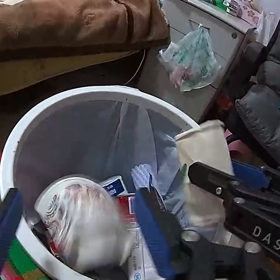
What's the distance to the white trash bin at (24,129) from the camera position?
Looks like 19.1 centimeters.
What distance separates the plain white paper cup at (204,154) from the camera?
It's 18.5 centimeters away.
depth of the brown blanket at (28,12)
The brown blanket at (28,12) sits about 51.1 centimeters away.
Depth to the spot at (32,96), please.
About 82.8 centimeters from the camera.
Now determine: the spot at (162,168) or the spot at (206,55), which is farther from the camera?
The spot at (206,55), it's more distant.
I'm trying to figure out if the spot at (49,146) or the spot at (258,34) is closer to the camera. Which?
The spot at (49,146) is nearer the lens.
